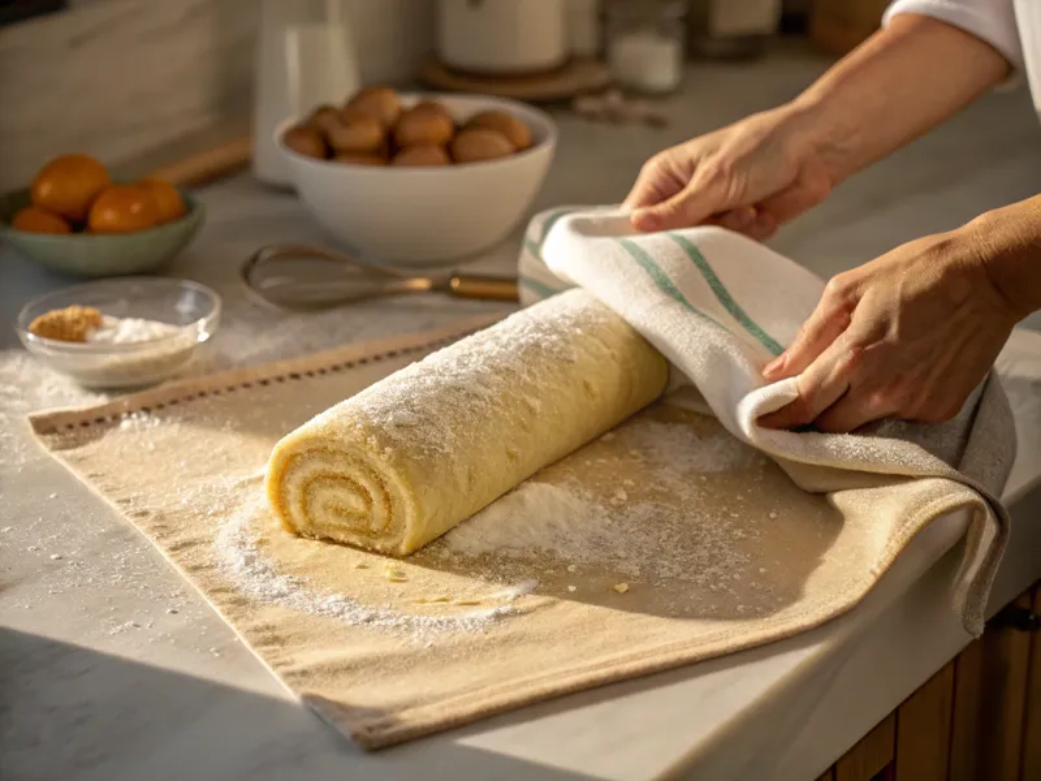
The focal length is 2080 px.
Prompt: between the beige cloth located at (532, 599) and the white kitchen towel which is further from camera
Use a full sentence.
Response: Given the beige cloth located at (532, 599) and the white kitchen towel, the farther one from the lens is the white kitchen towel.

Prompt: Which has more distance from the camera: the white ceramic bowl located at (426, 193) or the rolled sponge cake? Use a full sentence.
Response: Of the rolled sponge cake and the white ceramic bowl located at (426, 193), the more distant from the viewpoint is the white ceramic bowl.

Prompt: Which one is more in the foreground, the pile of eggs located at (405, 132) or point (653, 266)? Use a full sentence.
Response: The nearer to the camera, of the pile of eggs located at (405, 132) and point (653, 266), is point (653, 266).

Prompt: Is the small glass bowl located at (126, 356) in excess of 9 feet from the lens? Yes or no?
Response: no

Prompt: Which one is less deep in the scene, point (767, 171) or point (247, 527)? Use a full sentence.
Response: Between point (767, 171) and point (247, 527), the one closer to the camera is point (247, 527).

